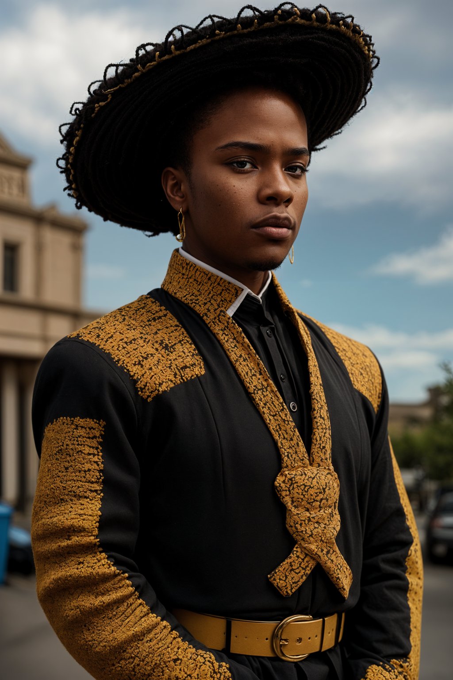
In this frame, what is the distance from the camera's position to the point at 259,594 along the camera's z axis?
176 cm

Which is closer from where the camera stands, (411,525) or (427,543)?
(411,525)

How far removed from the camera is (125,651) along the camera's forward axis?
5.41ft

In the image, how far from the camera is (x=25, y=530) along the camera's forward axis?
17.1 metres

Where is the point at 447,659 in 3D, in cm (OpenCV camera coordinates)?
(202, 293, 691)

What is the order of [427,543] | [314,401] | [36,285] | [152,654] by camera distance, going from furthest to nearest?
[36,285] > [427,543] > [314,401] > [152,654]

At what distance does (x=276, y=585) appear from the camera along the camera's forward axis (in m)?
1.77

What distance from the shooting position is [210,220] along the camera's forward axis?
1929mm

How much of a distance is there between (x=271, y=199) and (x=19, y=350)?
76.8 feet

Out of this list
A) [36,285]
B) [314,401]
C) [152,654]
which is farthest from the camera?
[36,285]

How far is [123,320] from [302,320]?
0.61 meters

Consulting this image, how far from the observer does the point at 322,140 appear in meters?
2.40

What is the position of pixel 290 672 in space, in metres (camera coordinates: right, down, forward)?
(0.15, 0.79, 1.79)

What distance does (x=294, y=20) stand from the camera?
1.89 m

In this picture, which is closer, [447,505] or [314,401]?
[314,401]

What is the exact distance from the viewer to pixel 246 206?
6.12 ft

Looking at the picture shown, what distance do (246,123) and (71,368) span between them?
748 millimetres

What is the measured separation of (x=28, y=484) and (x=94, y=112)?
23.8 meters

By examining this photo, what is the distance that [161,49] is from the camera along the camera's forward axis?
1.93 m

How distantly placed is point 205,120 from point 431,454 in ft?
102

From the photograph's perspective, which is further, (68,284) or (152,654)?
(68,284)

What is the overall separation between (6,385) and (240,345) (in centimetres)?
2337

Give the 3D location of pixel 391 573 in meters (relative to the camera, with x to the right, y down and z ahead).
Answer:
(0.46, 0.65, 2.08)
